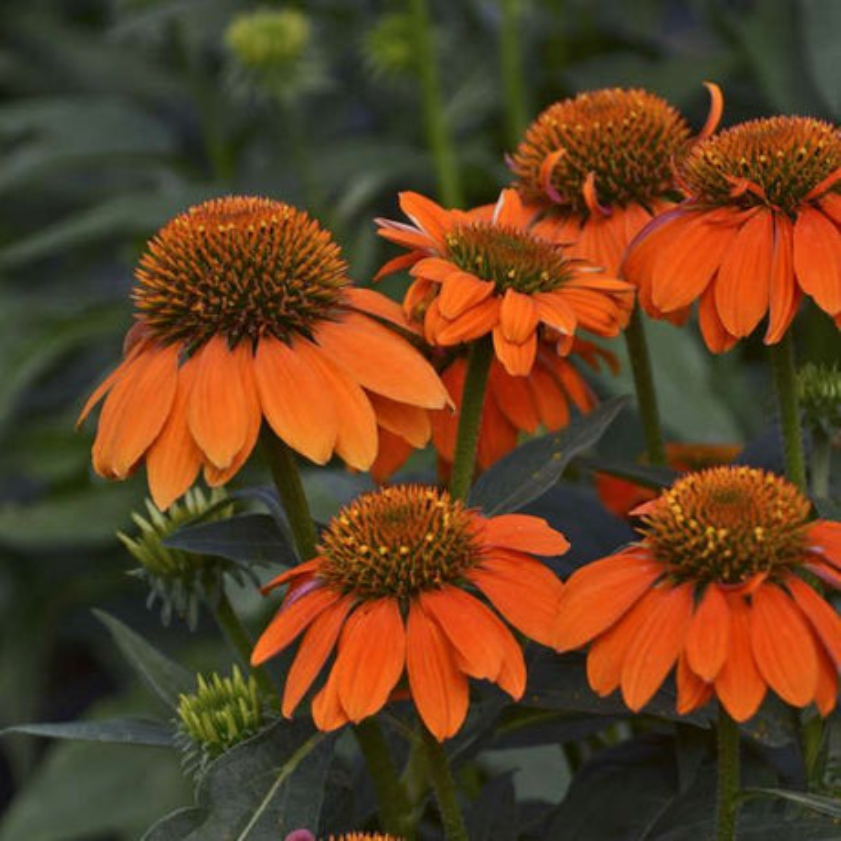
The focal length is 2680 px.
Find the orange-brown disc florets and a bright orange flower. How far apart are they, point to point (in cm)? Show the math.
Orange-brown disc florets: at (238, 273), depth ≈ 51.9 cm
Bright orange flower: at (249, 351), depth ≈ 51.1 cm
Gap in the image plane ≈ 1.6 cm
Depth gap = 51.9 − 51.1 = 0.8 cm
Distance = √(gap in the image plane² + depth gap²) = √(1.6² + 0.8²) = 1.8 cm
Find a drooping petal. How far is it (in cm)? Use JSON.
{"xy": [434, 675], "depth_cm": 46.9}
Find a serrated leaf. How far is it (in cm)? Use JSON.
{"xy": [540, 461], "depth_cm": 52.9}
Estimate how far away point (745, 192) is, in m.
0.524
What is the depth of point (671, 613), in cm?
46.0
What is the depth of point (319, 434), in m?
0.490
